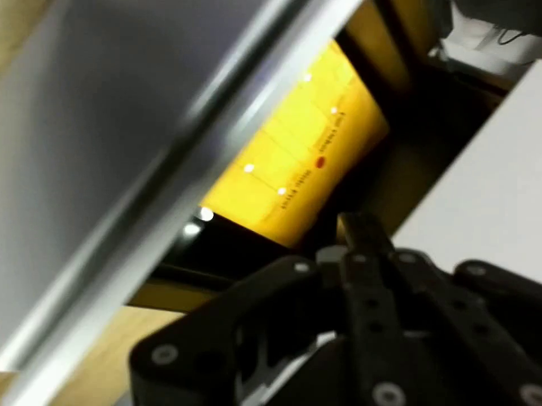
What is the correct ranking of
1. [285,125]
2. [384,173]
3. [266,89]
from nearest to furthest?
[266,89], [285,125], [384,173]

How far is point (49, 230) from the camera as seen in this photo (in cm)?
24.2

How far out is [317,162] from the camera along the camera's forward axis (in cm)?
54.0

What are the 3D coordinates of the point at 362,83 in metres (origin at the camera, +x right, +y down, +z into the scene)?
(0.116, -0.151, 0.521)

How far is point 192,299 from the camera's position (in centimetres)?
41.6

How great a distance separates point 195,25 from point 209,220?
322 mm

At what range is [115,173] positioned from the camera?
222mm

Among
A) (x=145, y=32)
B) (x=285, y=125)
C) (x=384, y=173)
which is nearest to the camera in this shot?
(x=145, y=32)

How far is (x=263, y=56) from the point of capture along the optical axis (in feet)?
0.654

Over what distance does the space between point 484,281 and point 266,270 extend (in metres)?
0.060

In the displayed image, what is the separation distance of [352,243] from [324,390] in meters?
0.062

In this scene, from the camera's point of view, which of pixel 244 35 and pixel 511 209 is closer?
pixel 244 35

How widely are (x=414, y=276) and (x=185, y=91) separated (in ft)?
0.488

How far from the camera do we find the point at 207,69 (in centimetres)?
20.6

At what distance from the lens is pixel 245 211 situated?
19.92 inches

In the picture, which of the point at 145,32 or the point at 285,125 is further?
the point at 285,125

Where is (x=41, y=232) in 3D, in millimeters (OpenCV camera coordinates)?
(-136, 17, 247)

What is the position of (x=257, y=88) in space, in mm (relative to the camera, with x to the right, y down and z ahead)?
(-7, -54, 196)

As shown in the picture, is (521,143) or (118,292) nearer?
(118,292)

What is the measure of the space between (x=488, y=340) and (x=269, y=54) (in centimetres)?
15.8

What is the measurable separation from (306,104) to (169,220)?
316 millimetres

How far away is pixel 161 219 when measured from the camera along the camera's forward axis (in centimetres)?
20.2

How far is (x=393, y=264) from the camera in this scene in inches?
4.80
